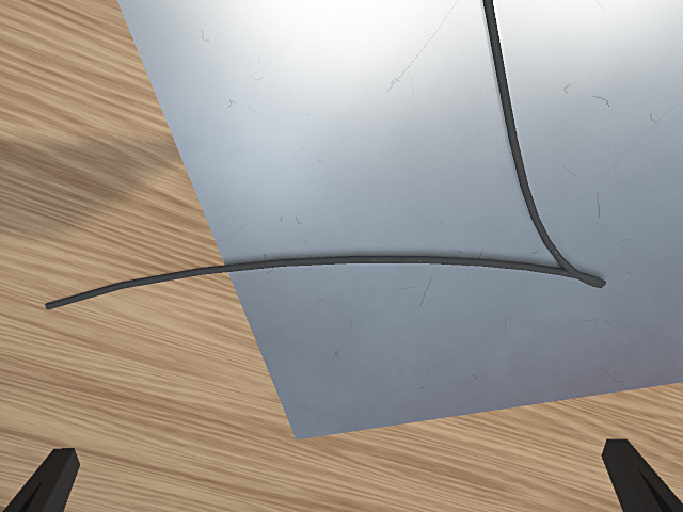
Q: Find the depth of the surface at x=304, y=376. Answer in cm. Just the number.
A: 39.4
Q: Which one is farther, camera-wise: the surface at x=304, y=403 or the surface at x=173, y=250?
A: surface at x=304, y=403
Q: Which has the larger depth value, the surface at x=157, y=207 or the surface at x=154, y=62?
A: surface at x=157, y=207
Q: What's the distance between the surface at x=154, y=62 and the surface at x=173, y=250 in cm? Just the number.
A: 10.3
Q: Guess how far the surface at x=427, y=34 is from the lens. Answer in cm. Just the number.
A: 27.6
